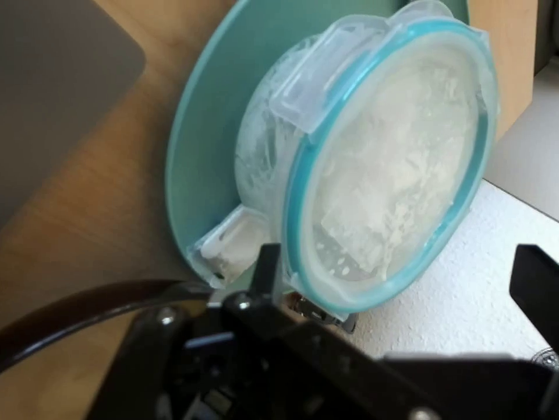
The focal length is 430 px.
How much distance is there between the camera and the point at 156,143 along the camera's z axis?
22.6cm

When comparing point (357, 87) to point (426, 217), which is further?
point (426, 217)

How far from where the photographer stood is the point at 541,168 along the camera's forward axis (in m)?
2.028

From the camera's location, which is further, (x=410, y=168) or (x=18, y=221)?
(x=410, y=168)

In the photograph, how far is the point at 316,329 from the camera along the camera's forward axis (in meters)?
0.095

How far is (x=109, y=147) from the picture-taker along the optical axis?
0.696ft

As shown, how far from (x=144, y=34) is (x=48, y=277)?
0.432ft

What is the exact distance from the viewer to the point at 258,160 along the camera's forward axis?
21.1 centimetres

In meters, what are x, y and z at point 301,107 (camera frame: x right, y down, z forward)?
(0.009, -0.042, 0.174)

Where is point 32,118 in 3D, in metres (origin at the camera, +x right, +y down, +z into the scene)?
(-0.096, -0.036, 0.177)

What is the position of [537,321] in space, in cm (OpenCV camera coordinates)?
(8.5, 3.7, 13.5)

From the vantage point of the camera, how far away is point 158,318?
4.16 inches

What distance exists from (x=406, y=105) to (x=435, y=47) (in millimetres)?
29

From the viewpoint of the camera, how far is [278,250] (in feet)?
0.480

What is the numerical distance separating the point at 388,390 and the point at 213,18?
0.626 ft

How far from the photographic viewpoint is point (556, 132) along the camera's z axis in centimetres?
210.3

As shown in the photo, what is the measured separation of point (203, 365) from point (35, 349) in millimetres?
95

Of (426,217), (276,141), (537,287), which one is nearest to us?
(537,287)

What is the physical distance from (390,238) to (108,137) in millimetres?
158

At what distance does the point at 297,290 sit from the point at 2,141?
136 millimetres

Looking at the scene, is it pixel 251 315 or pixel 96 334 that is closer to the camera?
pixel 251 315

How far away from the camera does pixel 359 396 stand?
7.3 cm

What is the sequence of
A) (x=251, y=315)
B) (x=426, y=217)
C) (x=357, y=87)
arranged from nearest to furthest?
(x=251, y=315) < (x=357, y=87) < (x=426, y=217)
